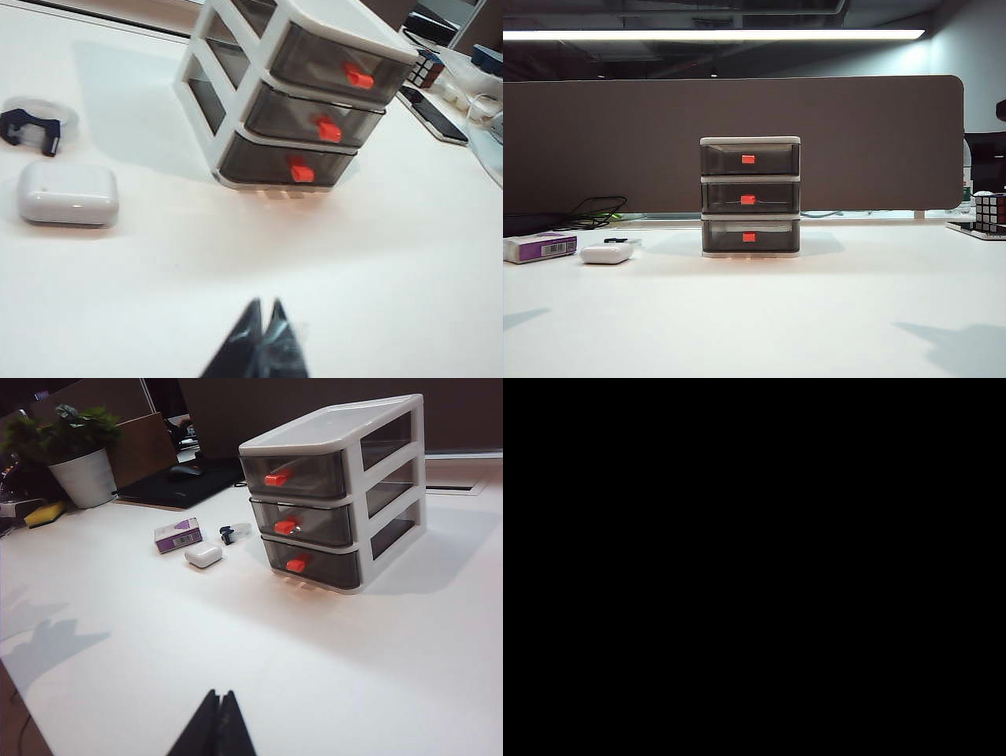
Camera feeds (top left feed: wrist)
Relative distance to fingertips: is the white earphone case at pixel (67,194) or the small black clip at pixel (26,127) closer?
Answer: The white earphone case.
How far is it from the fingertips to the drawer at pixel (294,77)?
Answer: Approximately 0.261 meters.
